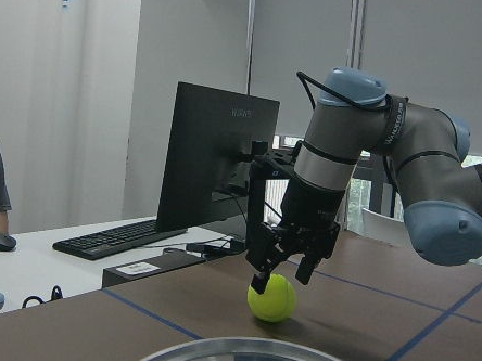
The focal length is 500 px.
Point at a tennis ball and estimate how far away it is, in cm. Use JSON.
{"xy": [271, 306], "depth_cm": 69.4}
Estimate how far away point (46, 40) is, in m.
2.641
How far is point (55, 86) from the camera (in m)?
2.525
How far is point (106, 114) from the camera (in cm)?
247.9
